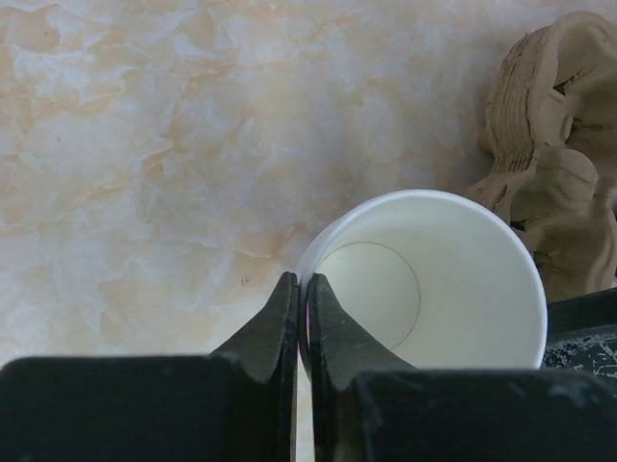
Q: Report the depth value at pixel (415, 139). Give it in millimetres. Roughly is fine. Number only.
A: 321
Q: How far does pixel (545, 400) lie from the point of view of this shot, in millimetres? Roughly is fine. Number only.
A: 31
Q: From the camera's viewpoint, is pixel (471, 141) closer in than pixel (12, 68)? (Y/N)
A: N
Q: What's the as-the-crow-flies distance from pixel (471, 141) to pixel (415, 139), in millimetres? Roughly is fine. Number only.
A: 50
